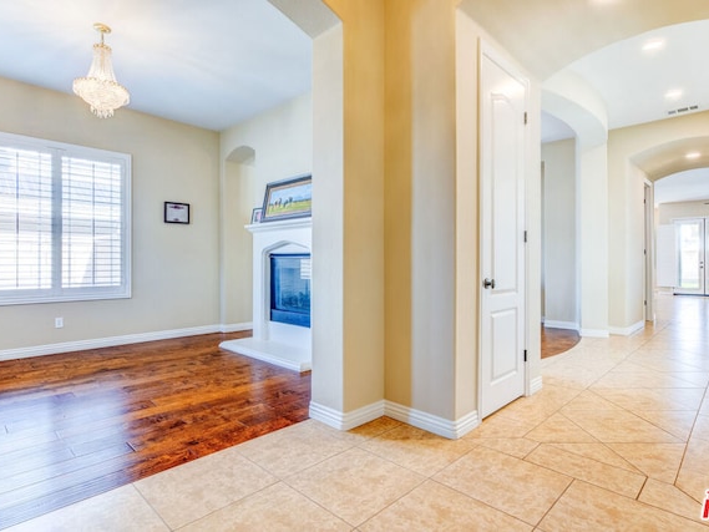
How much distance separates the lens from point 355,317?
247cm

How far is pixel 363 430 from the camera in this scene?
94.4 inches

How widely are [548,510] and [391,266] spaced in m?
1.51

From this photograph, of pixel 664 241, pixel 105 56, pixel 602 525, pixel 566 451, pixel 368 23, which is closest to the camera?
pixel 602 525

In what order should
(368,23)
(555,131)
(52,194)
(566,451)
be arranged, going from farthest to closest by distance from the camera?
(555,131) → (52,194) → (368,23) → (566,451)

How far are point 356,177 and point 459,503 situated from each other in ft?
5.93

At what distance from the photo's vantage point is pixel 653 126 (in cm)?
517

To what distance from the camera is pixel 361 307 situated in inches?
98.7

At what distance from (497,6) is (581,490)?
264 cm

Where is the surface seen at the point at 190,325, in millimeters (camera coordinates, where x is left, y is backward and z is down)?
(2290, -5543, 835)

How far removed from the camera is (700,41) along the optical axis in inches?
134

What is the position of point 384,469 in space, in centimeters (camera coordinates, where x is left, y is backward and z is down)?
(-15, -194, 100)

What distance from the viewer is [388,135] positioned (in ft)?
8.51

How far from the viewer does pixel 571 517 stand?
1.55m

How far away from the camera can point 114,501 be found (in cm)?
170

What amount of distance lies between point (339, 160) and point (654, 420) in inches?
101

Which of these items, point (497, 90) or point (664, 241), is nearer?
point (497, 90)

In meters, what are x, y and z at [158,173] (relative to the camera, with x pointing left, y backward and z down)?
(2.57, -5.23, -1.21)

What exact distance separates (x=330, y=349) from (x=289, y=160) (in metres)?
3.00

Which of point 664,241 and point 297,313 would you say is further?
point 664,241

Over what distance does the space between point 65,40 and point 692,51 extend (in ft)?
18.4

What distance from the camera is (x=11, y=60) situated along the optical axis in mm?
3771

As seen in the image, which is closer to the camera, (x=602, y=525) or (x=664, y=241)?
(x=602, y=525)
